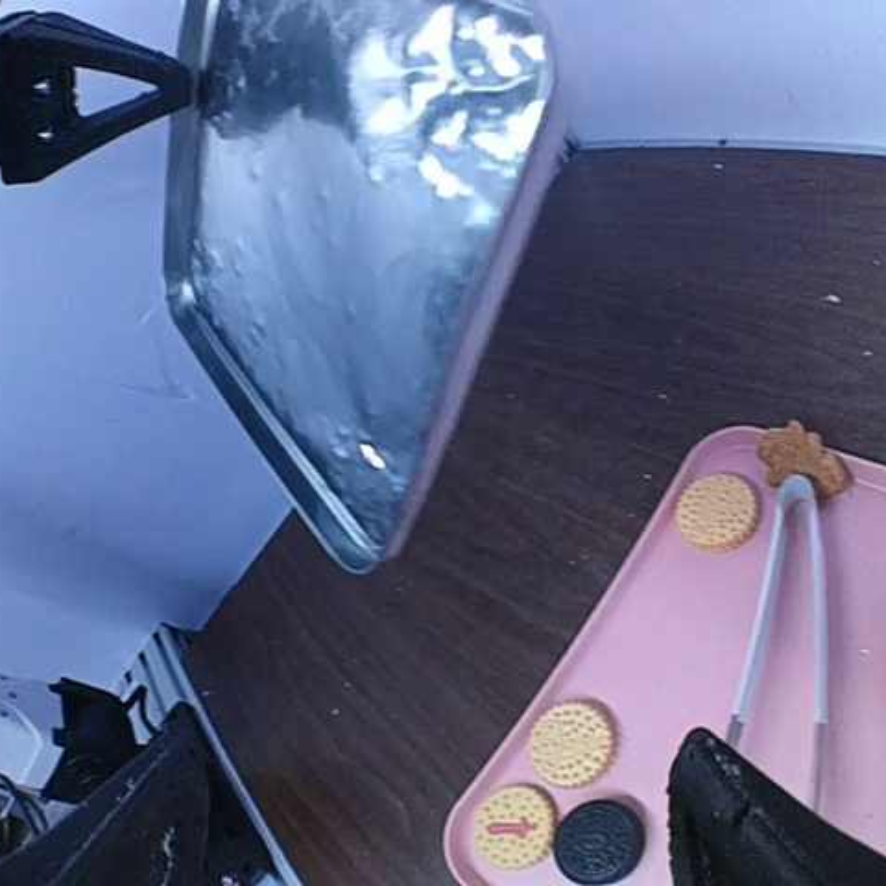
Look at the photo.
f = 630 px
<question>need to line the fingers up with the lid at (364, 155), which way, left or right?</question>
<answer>Left</answer>
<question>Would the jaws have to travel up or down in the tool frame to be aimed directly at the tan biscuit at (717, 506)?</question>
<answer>Down</answer>
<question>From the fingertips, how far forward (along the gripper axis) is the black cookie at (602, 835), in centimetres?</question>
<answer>Approximately 9.4 cm</answer>
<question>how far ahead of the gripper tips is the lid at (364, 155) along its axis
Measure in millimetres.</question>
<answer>Approximately 121 mm</answer>
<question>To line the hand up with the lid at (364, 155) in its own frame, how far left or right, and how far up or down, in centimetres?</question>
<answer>Left: 1.9 cm, up: 9.4 cm</answer>
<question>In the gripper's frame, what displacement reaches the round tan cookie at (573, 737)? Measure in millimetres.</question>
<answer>Right: 75 mm, down: 176 mm, forward: 147 mm</answer>
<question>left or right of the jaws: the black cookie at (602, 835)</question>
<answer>Right</answer>
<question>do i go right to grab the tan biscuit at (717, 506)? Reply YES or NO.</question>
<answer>YES</answer>
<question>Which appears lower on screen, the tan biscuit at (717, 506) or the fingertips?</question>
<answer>The fingertips</answer>
